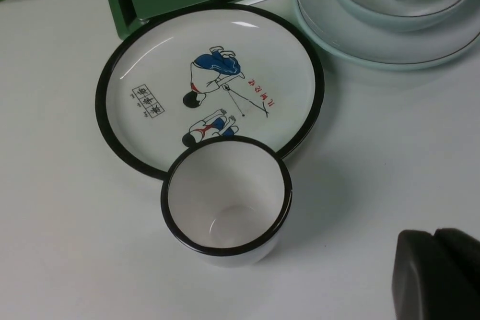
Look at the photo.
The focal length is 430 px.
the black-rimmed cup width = 0.074 metres
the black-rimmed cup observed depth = 0.301 metres
